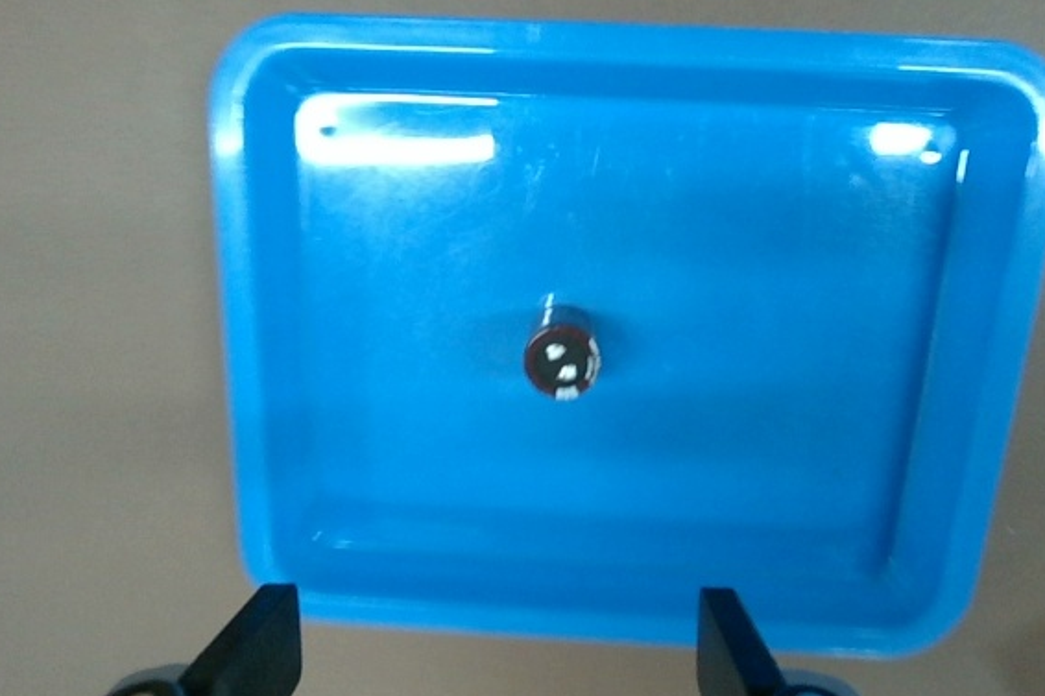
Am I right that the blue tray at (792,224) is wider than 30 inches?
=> No.
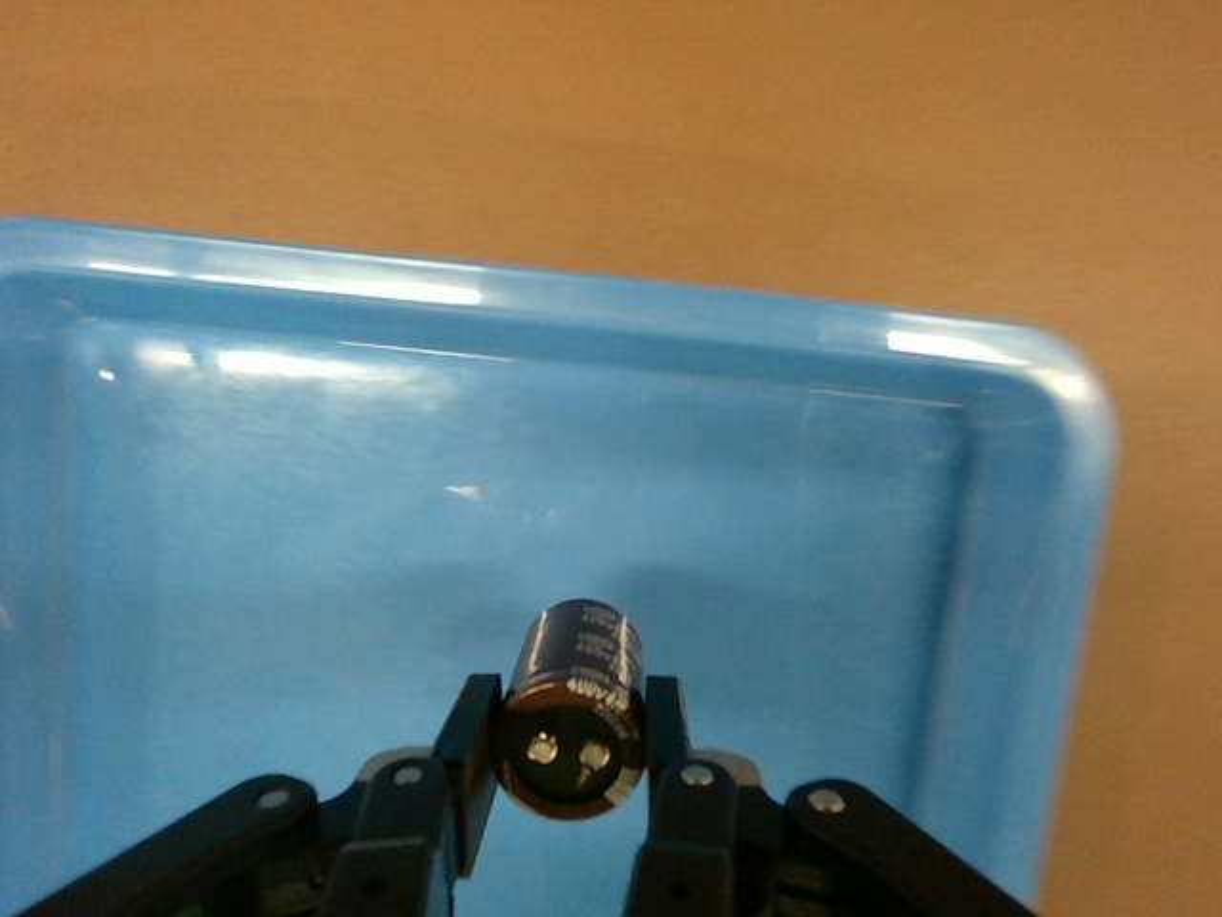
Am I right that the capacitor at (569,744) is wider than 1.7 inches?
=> No.
